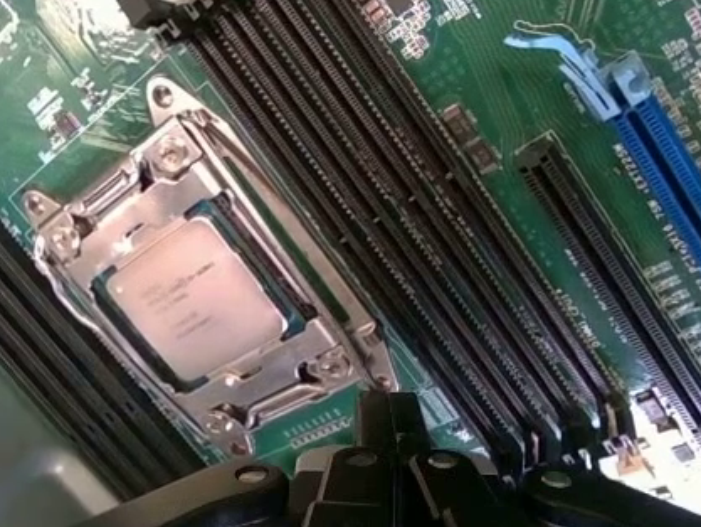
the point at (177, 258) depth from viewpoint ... 6.8 inches
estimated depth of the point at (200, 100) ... 6.3 inches
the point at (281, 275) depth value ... 6.7 inches
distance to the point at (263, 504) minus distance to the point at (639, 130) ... -1.0 inches
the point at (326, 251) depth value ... 6.7 inches
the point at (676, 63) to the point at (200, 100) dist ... 4.2 inches
